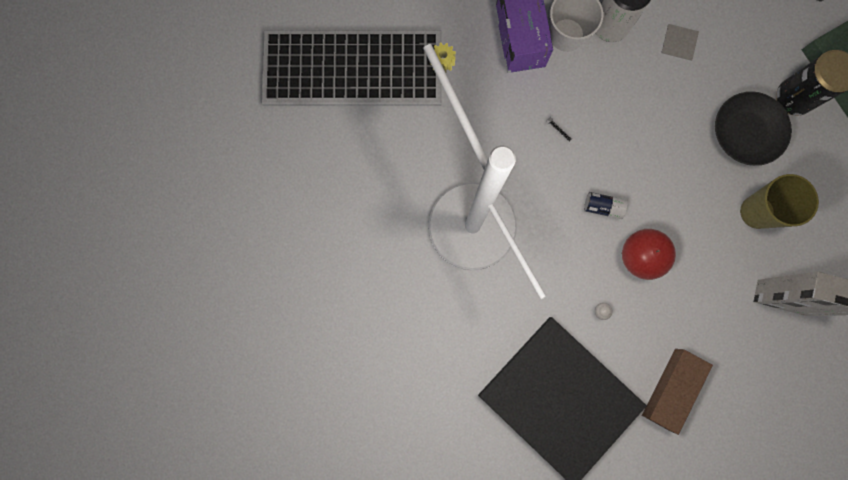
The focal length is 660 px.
Query: What's the 3D distance the battery near 605,205 to the bowl near 753,128? Reply in plain English.
Result: The actual distance between the battery near 605,205 and the bowl near 753,128 is close to 292 mm.
Query: What distance is there between the box near 677,390 and the ball near 603,311? Reply in plain English.
Result: distance from the box near 677,390 to the ball near 603,311 is roughly 160 mm
Query: Compute the depth of the box near 677,390 in camera coordinates. Reply in plain English.
Result: The camera is separated from the box near 677,390 by 1016 mm.
Query: depth of the bowl near 753,128
Reply in plain English.
Result: In camera coordinates, the bowl near 753,128 has a depth of 1106 mm.
Query: Let me know the depth of the battery near 605,205. Reply in plain English.
Result: The range from the camera to the battery near 605,205 is 1062 mm.
Query: What's the camera's distance to the ball near 603,311? Reply in plain English.
Result: The image puts the ball near 603,311 at a depth of 1046 mm.
Query: Checking: how far is the surface at 122,450 from the surface at 403,33? Reply in plain English.
Result: Straight-line distance, the surface at 122,450 to the surface at 403,33: 815 mm.
Query: What is the depth value of the surface at 758,162? Reply in plain English.
Result: The surface at 758,162 lies at roughly 1083 mm from the camera.
